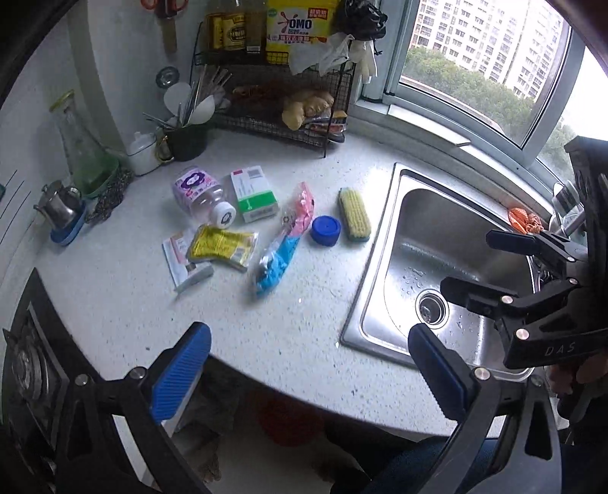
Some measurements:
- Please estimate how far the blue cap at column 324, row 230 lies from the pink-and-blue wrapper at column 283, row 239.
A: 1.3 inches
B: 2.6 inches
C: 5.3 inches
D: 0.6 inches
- B: 2.6 inches
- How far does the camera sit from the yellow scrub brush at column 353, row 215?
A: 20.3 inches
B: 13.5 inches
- B: 13.5 inches
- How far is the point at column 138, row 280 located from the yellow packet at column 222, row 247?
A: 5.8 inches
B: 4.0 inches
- A: 5.8 inches
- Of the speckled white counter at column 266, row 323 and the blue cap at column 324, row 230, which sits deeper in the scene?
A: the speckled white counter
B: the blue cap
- B: the blue cap
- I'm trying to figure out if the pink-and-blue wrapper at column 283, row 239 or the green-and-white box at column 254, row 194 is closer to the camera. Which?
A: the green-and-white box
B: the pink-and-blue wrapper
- B: the pink-and-blue wrapper
